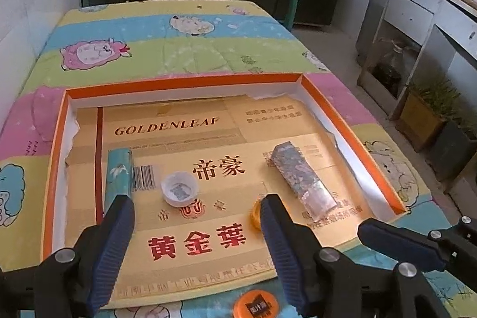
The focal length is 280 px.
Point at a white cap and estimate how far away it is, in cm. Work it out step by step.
Position in the image: (179, 188)
Opposite edges: (163, 196), (197, 182)
Apparent span = sqrt((197 - 163)**2 + (196 - 182)**2) = 37 px
Real span ~ 3.1 cm
Distance from the camera = focal length * real span / apparent span = 280 * 3.1 / 37 = 23.5 cm
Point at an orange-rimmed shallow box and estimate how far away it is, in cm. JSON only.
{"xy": [56, 174], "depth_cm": 21.9}
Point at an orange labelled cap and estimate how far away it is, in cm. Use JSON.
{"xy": [256, 308], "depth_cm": 15.9}
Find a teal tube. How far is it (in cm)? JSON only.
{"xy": [119, 174], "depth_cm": 23.1}
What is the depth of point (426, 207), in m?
0.236
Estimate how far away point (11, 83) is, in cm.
32.8
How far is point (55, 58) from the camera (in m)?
0.409
